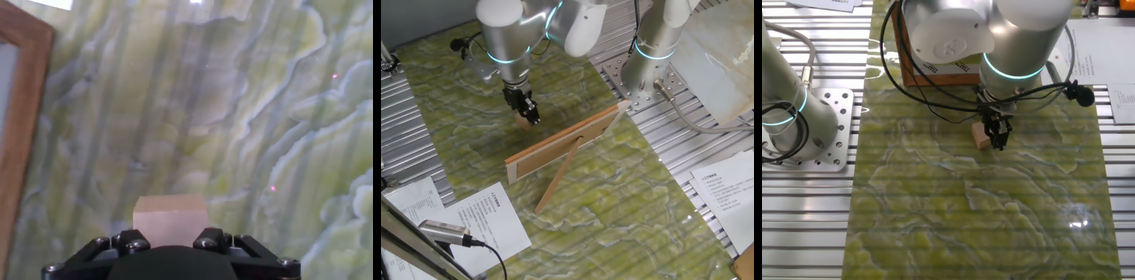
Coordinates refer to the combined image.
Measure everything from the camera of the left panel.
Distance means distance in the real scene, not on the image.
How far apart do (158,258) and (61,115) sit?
24.9 cm

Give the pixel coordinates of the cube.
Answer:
(169, 220)

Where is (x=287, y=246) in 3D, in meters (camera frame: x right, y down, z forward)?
(0.098, 0.103, 0.345)

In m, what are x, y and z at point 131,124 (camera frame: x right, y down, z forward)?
(-0.052, -0.014, 0.334)

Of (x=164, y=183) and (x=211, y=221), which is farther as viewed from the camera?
(x=164, y=183)

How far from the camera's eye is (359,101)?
338 mm

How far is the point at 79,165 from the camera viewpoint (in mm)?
335

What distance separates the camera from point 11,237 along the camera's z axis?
1.108ft

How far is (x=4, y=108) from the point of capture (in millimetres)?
298

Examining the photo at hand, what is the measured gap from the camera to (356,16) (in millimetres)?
333

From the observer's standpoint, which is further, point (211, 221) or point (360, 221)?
point (360, 221)

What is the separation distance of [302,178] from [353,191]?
0.167 ft

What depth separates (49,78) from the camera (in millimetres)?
329

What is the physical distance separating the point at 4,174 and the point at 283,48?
28.0 cm

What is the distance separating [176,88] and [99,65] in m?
0.075

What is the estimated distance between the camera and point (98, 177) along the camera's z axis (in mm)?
336

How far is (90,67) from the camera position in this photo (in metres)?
0.329
